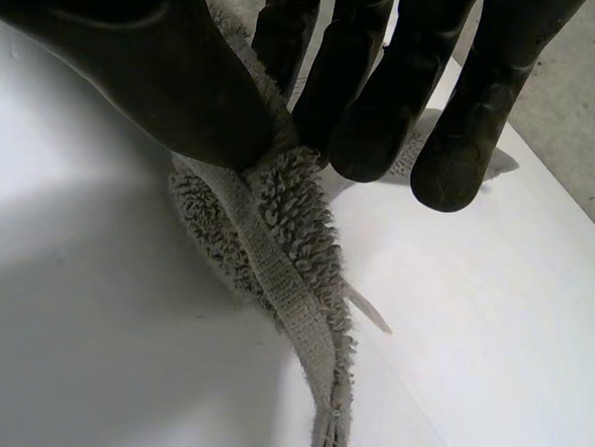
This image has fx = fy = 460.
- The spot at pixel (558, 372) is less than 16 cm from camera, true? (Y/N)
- N
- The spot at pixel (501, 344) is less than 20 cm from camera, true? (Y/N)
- N
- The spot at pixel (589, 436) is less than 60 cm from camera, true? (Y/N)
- Y
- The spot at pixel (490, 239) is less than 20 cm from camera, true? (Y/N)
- N
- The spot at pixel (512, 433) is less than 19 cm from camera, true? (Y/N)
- N
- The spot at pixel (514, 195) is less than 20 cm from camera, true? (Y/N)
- N
